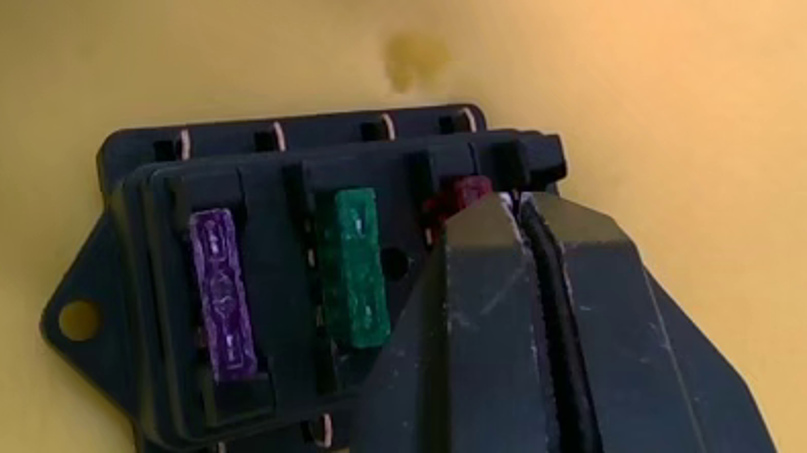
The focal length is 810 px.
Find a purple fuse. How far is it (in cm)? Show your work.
Position in the image: (227, 323)
Endpoints: (208, 210), (235, 379)
Apparent span = sqrt((235 - 208)**2 + (379 - 210)**2) = 171 px
Actual span ~ 2.4 cm
Depth = focal length * actual span / apparent span = 810 * 2.4 / 171 = 11.4 cm
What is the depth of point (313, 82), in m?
0.14
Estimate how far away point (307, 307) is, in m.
0.12
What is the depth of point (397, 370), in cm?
6.6
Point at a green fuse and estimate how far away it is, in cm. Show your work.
Position in the image: (354, 300)
Endpoints: (342, 190), (360, 348)
Apparent span = sqrt((360 - 342)**2 + (348 - 190)**2) = 159 px
Actual span ~ 2.3 cm
Depth = focal length * actual span / apparent span = 810 * 2.3 / 159 = 11.7 cm
